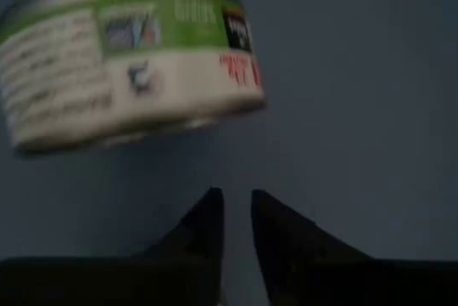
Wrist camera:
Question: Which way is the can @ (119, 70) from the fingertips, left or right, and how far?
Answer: Left 31 mm.

